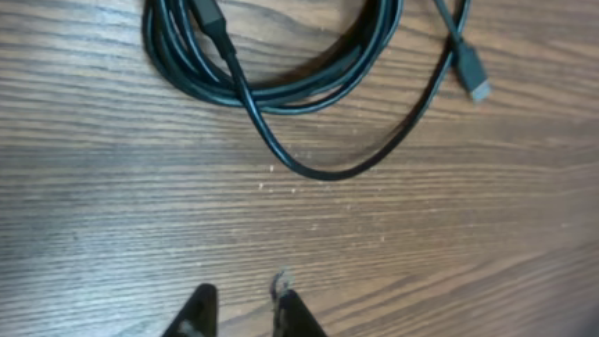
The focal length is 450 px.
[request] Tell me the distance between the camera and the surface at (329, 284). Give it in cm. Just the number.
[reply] 28
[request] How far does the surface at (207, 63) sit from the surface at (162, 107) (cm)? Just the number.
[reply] 3
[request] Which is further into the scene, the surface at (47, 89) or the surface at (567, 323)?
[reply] surface at (567, 323)
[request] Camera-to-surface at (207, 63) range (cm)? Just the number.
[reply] 19
